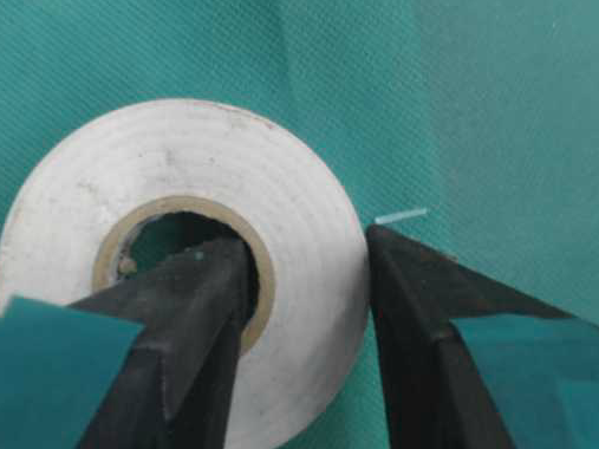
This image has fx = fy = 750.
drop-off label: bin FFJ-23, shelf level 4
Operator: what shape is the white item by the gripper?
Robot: round, like a ring
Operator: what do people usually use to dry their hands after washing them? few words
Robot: a towel
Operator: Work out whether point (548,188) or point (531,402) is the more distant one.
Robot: point (548,188)
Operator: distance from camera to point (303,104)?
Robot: ~16.7 cm
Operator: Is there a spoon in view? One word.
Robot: No
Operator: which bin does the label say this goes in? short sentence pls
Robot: It goes in bin FFJ-23.
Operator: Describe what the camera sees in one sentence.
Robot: A roll of white tape sits on green fabric, with dark gripper fingers with teal parts reaching in around its side.
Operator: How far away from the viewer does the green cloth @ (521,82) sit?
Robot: ~17.1 cm
